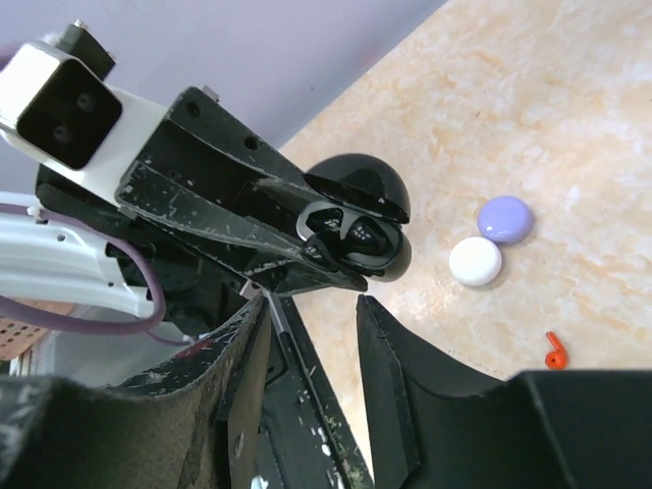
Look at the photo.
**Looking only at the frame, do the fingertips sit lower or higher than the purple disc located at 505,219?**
lower

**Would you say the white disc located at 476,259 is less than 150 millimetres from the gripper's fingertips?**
no

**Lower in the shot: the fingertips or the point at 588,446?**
the point at 588,446

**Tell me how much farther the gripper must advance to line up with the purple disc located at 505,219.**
185 millimetres

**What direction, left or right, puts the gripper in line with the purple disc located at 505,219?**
right

